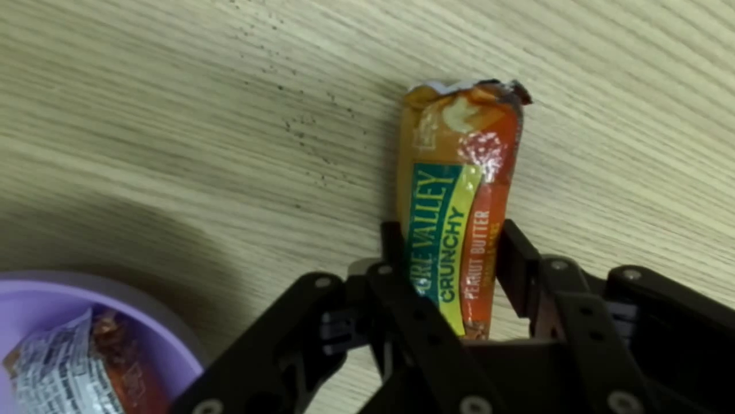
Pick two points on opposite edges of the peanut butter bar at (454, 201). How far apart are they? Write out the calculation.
Actual size ≈ 3.8 cm
Edges: (396, 191), (504, 211)
Size in the image = √((504 − 396)² + (211 − 191)²) = 110 px
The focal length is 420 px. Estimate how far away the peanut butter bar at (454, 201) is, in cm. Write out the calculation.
Distance from the camera = focal length × actual size ÷ size in the image = 420 × 3.8 ÷ 110 = 14.5 cm
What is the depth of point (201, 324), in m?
0.177
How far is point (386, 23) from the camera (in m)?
0.153
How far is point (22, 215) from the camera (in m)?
0.156
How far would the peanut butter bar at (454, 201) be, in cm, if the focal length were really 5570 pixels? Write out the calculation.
Distance from the camera = focal length × actual size ÷ size in the image = 5570 × 3.8 ÷ 110 = 192.4 cm
